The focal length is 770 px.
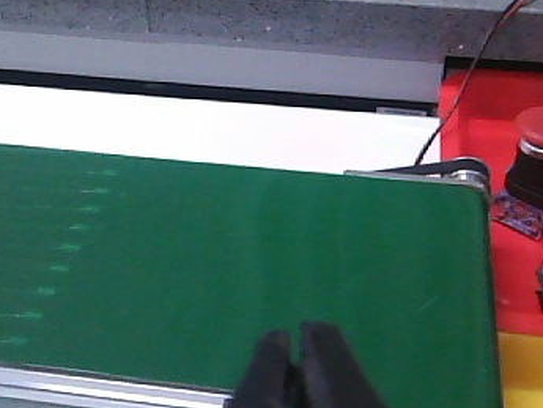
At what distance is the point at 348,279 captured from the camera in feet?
1.19

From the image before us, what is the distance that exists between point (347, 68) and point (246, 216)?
225mm

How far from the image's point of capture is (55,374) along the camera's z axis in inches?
12.80

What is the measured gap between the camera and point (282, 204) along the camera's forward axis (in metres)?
0.40

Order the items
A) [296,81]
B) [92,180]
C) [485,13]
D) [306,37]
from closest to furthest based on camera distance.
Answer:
[92,180] < [485,13] < [306,37] < [296,81]

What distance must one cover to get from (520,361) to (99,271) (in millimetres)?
212

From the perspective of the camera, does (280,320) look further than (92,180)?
No

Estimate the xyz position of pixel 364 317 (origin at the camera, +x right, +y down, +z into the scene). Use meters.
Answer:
(0.041, 0.050, 0.345)

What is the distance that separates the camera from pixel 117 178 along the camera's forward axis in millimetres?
420

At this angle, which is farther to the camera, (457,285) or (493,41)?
(493,41)

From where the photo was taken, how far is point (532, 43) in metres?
0.53

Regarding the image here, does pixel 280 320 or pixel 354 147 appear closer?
pixel 280 320

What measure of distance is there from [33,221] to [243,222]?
10.5 centimetres

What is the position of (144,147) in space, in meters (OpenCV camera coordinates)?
(-0.092, -0.041, 0.564)

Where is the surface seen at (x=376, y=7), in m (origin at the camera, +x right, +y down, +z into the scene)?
(0.073, -0.136, 0.532)

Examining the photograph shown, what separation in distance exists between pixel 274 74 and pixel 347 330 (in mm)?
300

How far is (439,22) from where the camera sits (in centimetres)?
53.2

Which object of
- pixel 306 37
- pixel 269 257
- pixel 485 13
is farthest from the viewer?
pixel 306 37

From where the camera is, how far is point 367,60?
1.881 feet

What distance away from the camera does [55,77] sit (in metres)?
0.63

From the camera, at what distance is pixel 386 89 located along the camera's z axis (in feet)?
1.93

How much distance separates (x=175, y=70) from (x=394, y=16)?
0.18 m

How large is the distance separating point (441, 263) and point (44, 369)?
18.3cm
